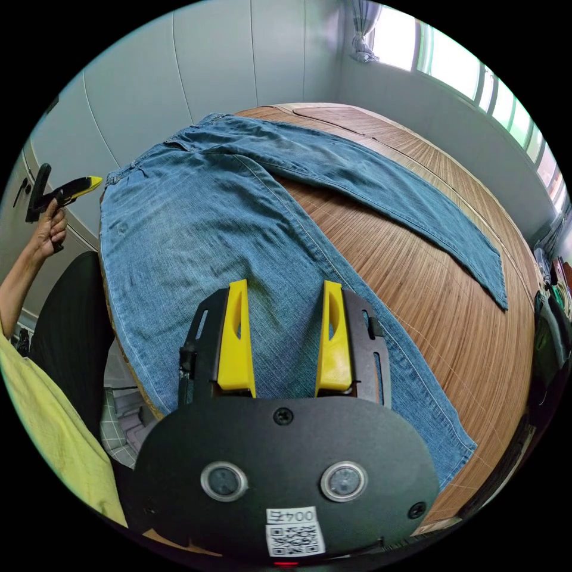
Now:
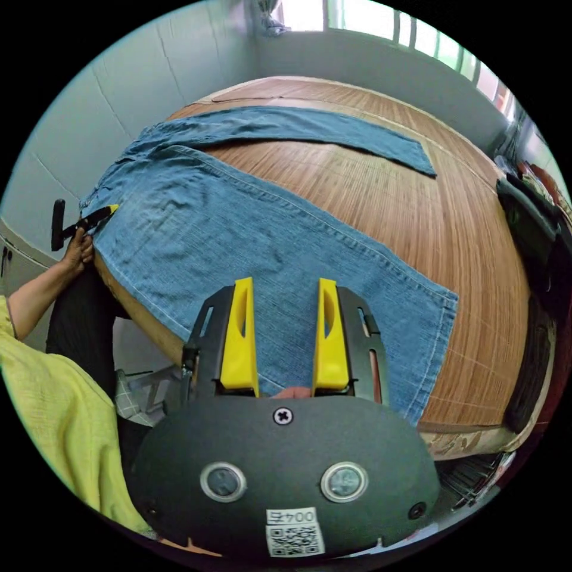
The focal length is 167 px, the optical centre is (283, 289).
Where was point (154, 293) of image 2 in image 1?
hidden
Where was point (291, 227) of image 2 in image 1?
[396, 392]
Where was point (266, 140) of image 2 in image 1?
[376, 211]
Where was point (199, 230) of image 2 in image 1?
[279, 361]
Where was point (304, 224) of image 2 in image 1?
[409, 389]
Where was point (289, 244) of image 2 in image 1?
hidden
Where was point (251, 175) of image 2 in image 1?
[365, 281]
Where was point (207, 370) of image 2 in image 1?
on the gripper
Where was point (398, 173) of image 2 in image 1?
[484, 307]
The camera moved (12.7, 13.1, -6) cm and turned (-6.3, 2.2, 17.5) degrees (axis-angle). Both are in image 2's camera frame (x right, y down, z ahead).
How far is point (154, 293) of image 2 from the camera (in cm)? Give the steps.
In image 1: hidden, so can't triangulate
Depth by eye ≈ 18.8 cm
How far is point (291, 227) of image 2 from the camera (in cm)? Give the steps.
In image 1: (396, 392)
Lens distortion: too large to triangulate
Depth by eye ≈ 20.4 cm
